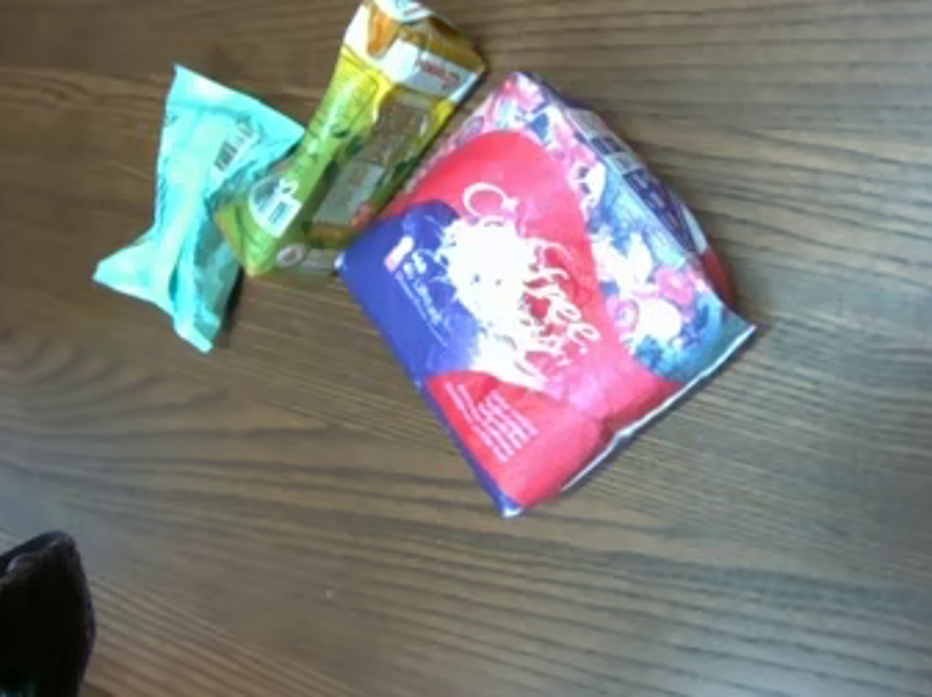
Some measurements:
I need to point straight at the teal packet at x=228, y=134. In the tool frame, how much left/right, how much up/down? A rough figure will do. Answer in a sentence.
In the end effector's frame, pointing the fingers straight at the teal packet at x=228, y=134 calls for a shift of 15 cm to the left and 6 cm down.
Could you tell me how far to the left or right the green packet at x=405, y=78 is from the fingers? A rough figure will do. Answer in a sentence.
The left-right offset of the green packet at x=405, y=78 with respect to the end effector is 5 cm to the left.
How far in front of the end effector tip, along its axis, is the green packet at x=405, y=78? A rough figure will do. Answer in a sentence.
Only counting the approach direction, the green packet at x=405, y=78 is forward of the fingertip plane by 30 cm.
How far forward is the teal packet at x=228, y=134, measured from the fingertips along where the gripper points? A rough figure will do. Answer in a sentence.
The gripper's remaining advance to be level with the teal packet at x=228, y=134 is 36 cm.
